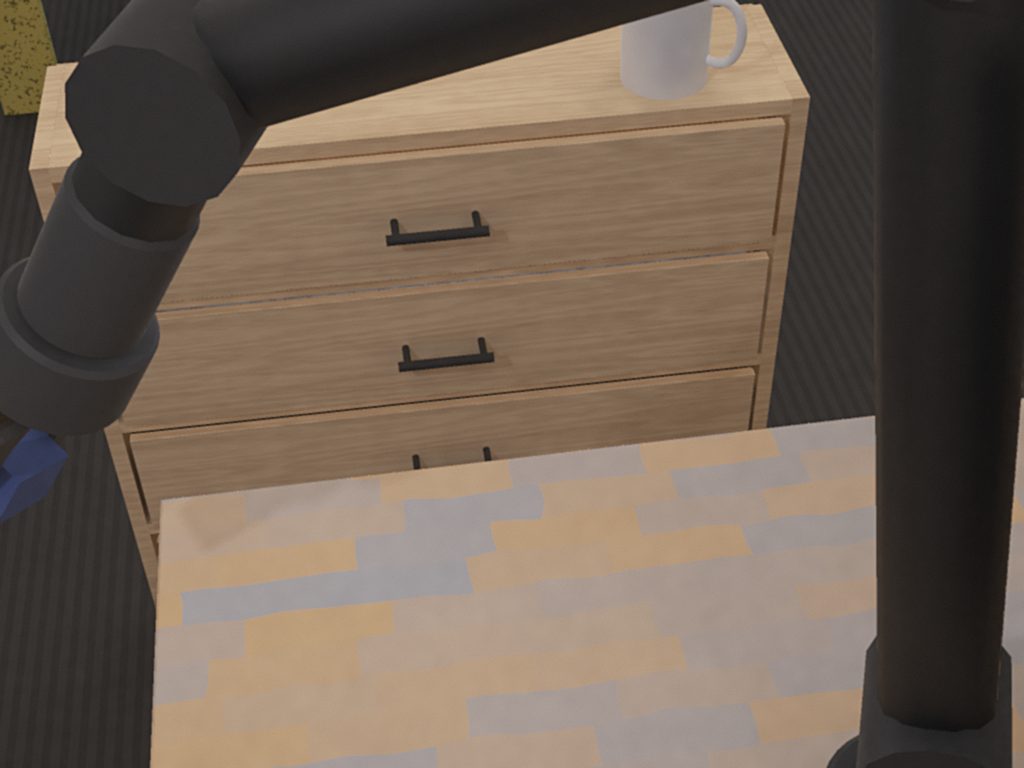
Q1. Give me the depth of the surface at (190, 79).
A) 299 mm B) 563 mm
A1. B

Q2. How much larger is the depth of the surface at (285, 170) than that of the surface at (542, 550)?
A) 211 mm B) 440 mm C) 918 mm
A2. B

Q3. How far is the surface at (968, 486) from where the picture was taken?
A) 595 mm B) 152 mm C) 301 mm D) 1177 mm
A3. A

